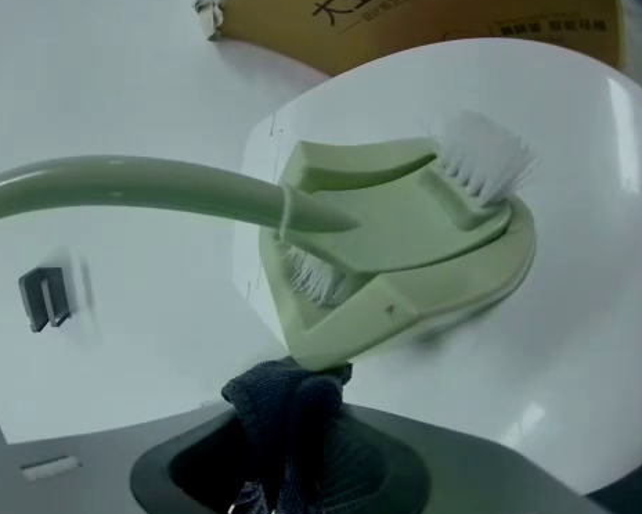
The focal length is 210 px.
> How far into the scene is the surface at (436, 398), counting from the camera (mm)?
Roughly 140 millimeters
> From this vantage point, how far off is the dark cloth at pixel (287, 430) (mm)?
Roughly 70 millimeters
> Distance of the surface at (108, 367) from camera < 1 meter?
Yes
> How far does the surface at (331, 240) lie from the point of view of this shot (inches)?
Roughly 3.2 inches
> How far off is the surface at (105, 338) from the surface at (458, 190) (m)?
Roughly 0.894 meters
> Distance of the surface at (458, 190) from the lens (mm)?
Roughly 88 millimeters
